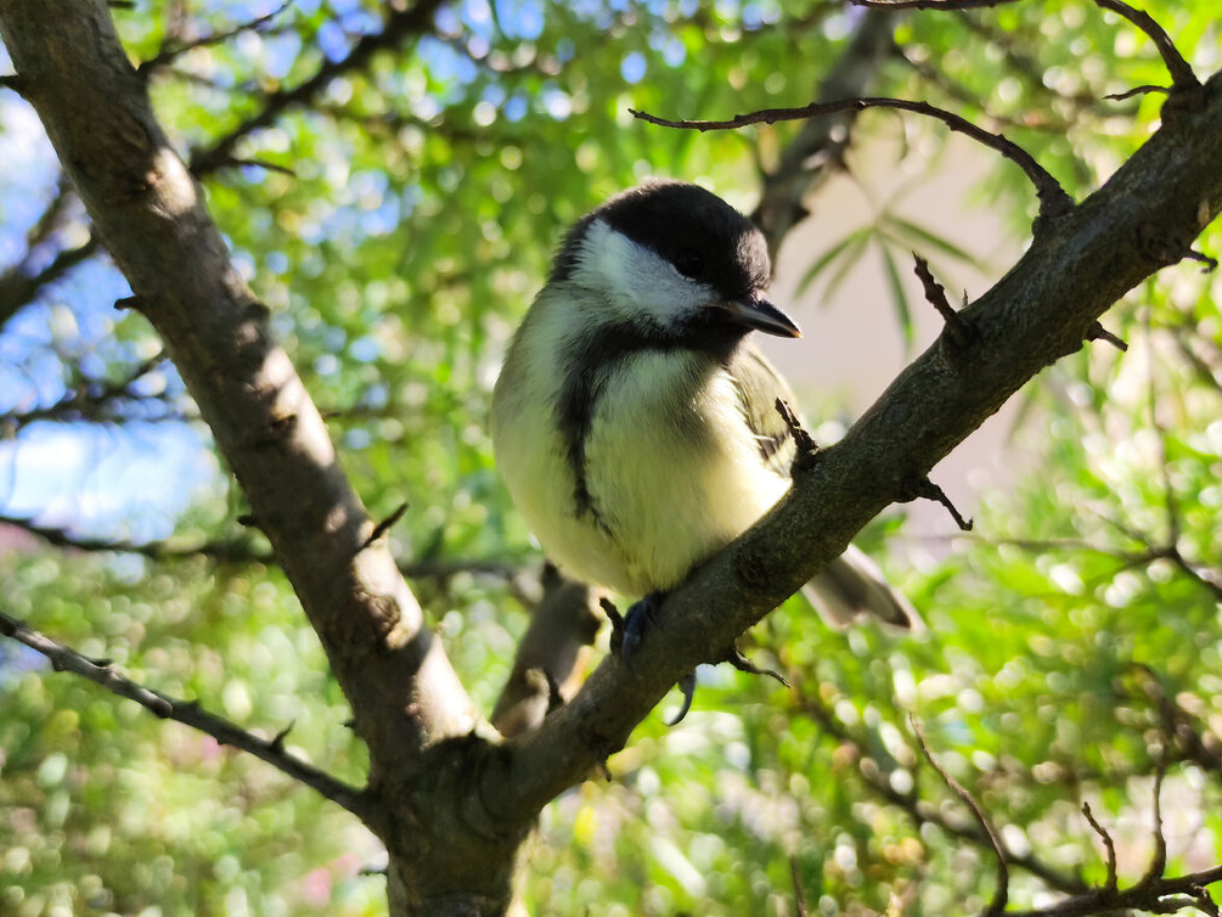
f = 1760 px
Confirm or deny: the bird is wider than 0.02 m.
Yes

